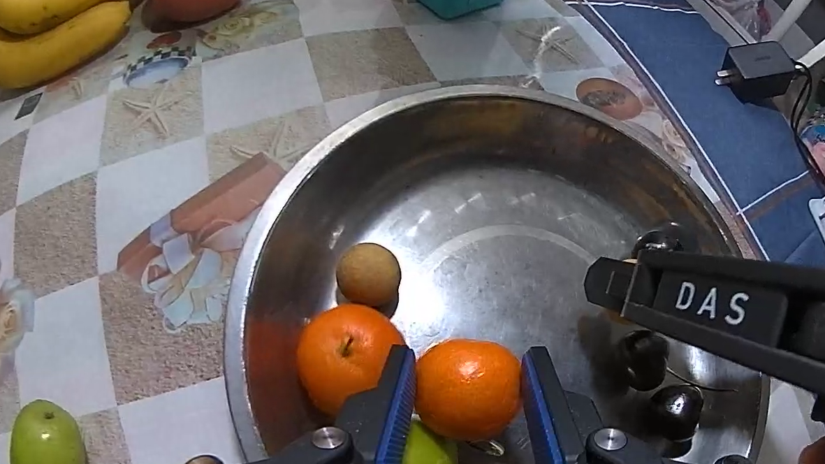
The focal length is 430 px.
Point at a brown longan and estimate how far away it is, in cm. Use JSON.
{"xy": [369, 273], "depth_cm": 15.8}
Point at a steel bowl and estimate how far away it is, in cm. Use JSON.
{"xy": [596, 122], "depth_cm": 20.6}
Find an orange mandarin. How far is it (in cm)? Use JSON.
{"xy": [467, 388], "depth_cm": 11.1}
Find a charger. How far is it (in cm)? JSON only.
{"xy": [761, 70], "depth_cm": 29.5}
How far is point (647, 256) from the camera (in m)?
0.094
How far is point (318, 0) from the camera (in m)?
0.254
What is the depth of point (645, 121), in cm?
26.3
